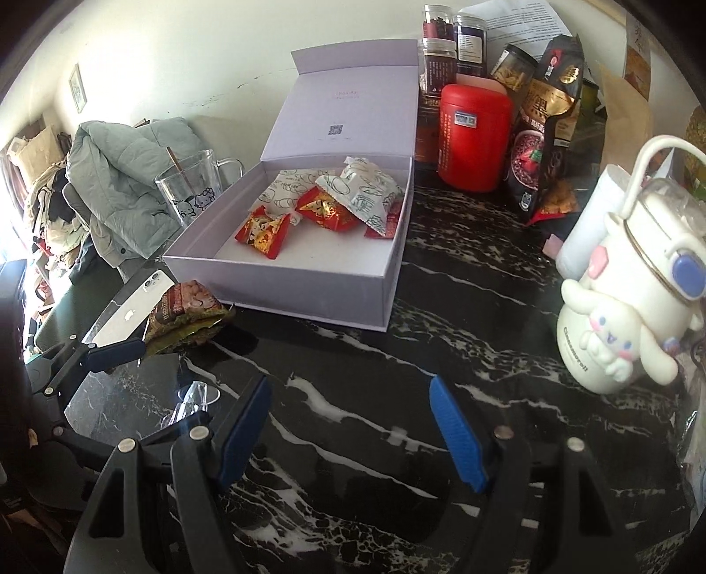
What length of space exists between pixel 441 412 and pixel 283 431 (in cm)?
11.8

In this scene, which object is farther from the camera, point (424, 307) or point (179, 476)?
point (424, 307)

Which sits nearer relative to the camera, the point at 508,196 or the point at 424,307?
the point at 424,307

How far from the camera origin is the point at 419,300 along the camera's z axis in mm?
230

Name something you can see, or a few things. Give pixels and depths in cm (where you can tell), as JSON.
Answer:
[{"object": "brown snack packet", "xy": [185, 313], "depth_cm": 19.7}, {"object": "grey jacket", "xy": [124, 176]}, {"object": "clear plastic stand", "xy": [194, 398]}, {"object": "white cartoon bottle", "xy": [627, 317]}, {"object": "white phone", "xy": [133, 308], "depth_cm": 25.5}, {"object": "red canister", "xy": [475, 136], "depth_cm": 27.0}]

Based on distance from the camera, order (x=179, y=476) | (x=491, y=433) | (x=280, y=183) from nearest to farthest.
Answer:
(x=179, y=476), (x=491, y=433), (x=280, y=183)

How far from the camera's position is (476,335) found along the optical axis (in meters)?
0.201

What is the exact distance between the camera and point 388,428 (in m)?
0.166

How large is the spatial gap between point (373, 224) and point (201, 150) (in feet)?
2.700

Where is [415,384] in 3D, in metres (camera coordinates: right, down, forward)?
(0.046, 0.056, 0.183)

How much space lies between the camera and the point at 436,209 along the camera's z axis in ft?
1.040

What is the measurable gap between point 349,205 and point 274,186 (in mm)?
111

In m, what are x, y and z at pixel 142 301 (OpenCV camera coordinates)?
(-0.254, -0.005, 0.260)

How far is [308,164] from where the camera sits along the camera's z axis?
33.9 cm

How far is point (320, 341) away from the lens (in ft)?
0.704

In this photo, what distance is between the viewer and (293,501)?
5.44 inches

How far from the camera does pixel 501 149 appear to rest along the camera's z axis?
27.9 cm

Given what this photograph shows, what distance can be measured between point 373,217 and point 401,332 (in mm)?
127
